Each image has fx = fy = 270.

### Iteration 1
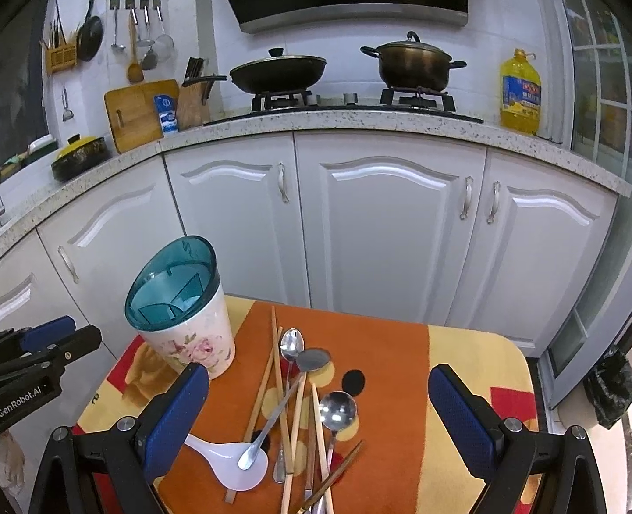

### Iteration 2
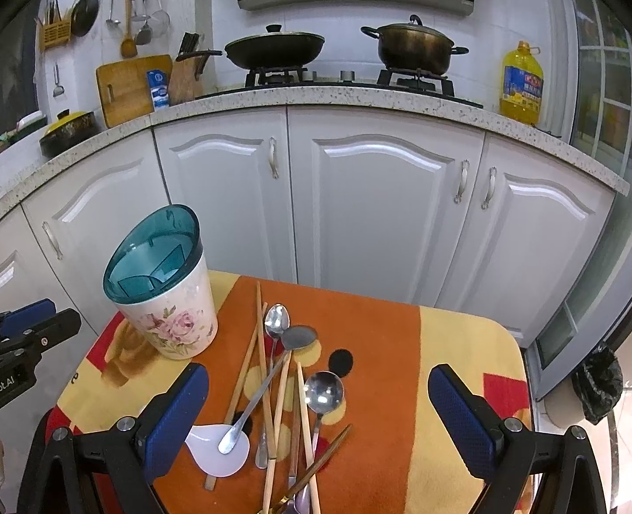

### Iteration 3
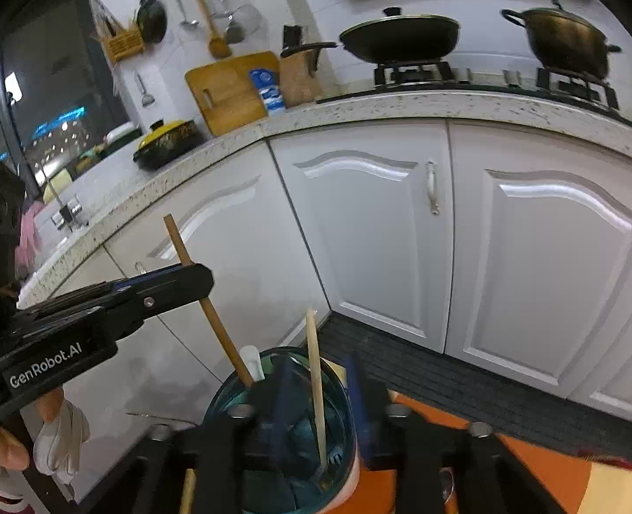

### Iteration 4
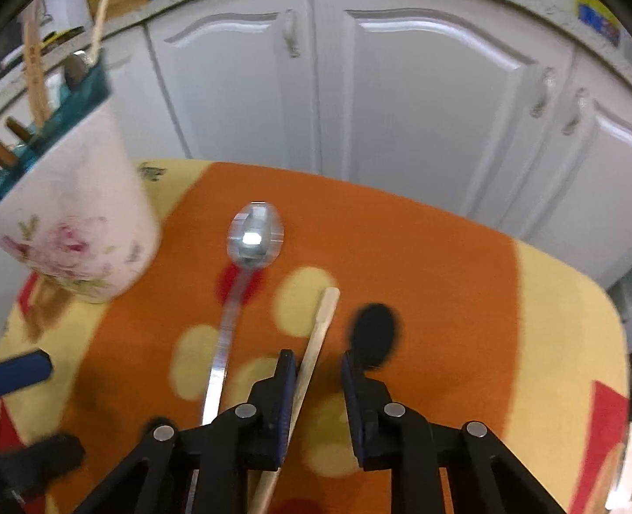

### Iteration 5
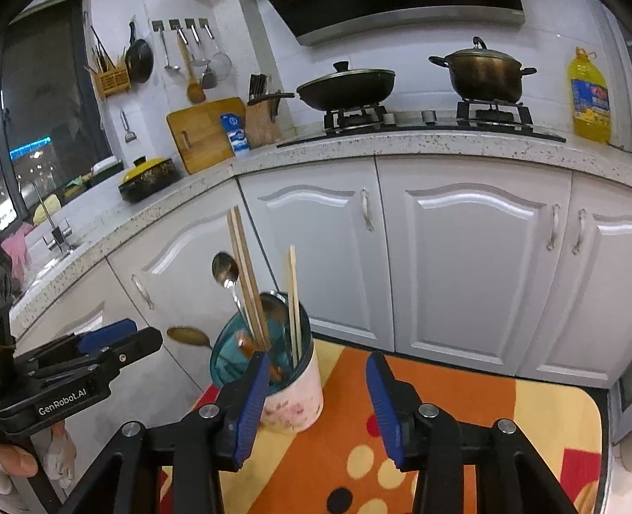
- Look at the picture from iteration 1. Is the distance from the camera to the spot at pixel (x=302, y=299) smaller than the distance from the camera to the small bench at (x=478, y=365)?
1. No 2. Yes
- 1. No
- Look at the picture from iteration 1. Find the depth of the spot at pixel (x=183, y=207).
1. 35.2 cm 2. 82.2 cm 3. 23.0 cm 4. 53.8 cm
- 2. 82.2 cm
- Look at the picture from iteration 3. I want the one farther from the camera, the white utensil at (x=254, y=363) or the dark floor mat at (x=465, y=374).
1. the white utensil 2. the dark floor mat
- 2. the dark floor mat
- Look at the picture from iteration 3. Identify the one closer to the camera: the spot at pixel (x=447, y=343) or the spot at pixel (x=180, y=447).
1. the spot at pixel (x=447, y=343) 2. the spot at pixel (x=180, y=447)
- 2. the spot at pixel (x=180, y=447)
